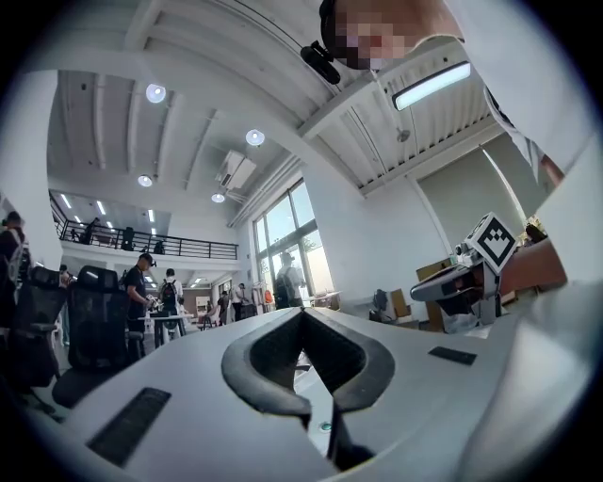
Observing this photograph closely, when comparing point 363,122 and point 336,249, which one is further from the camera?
point 336,249

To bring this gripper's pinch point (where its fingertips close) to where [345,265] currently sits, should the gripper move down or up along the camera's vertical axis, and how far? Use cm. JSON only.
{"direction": "down", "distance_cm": 57.9}

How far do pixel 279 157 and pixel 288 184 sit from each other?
127.4cm

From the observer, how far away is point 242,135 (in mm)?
4402

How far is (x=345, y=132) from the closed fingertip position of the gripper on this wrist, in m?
2.40

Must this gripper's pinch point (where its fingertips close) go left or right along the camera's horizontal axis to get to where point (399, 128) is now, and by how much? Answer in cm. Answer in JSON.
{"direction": "right", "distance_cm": 134.4}

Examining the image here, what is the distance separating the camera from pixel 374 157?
7.548 feet

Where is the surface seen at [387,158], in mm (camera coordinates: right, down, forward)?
(1709, -1562, 2345)

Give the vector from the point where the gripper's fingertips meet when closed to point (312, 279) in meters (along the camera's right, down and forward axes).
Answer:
(0.345, 1.184, 4.075)

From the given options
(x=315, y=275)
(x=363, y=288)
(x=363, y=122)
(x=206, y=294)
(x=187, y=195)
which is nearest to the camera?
(x=363, y=122)

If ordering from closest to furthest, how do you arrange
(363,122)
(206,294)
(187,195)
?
(363,122)
(187,195)
(206,294)

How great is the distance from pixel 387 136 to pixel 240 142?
201.49 inches

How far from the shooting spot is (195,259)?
5.32 meters

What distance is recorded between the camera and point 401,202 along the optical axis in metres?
2.57

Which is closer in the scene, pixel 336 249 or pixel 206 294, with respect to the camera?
pixel 336 249

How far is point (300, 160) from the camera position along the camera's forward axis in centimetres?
479.4

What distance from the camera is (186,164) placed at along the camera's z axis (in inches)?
192.60

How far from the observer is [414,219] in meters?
2.39

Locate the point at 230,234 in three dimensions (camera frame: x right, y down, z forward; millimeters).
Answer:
(-3831, -169, 7363)

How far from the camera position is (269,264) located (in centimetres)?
565.3

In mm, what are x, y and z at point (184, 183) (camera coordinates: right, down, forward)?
(-5755, -2724, 5684)

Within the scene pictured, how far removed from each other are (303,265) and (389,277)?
99.33 inches

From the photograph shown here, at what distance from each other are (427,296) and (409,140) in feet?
10.29

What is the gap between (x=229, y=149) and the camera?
191.21 inches

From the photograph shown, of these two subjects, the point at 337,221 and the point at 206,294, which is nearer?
the point at 337,221

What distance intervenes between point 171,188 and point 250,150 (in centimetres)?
448.9

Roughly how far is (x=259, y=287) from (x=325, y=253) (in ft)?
11.24
